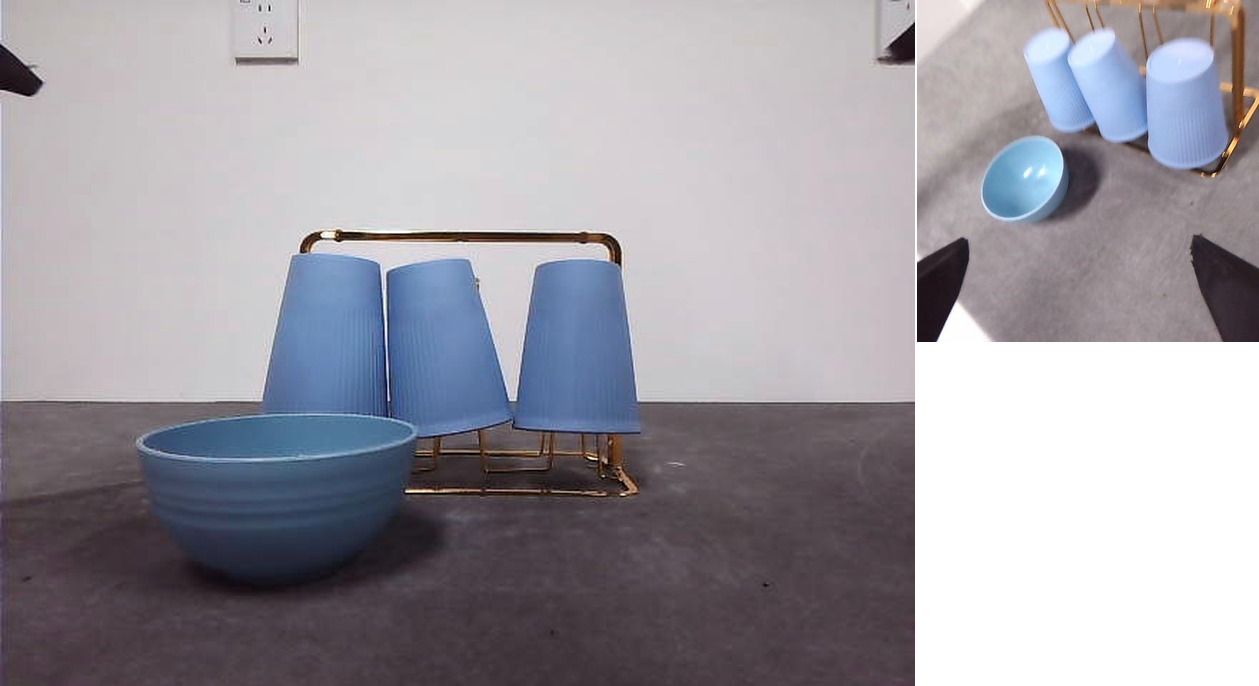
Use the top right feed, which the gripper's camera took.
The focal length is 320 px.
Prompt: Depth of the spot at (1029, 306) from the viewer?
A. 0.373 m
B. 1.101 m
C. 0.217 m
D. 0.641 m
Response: A. 0.373 m

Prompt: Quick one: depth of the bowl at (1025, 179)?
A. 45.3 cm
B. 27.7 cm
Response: A. 45.3 cm

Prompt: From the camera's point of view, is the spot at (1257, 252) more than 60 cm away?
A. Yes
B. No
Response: B. No

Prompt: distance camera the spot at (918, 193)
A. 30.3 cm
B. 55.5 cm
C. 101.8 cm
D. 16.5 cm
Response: B. 55.5 cm

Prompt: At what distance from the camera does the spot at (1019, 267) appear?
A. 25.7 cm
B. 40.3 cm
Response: B. 40.3 cm

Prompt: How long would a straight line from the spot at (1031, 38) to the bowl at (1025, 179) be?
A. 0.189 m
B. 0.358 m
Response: B. 0.358 m

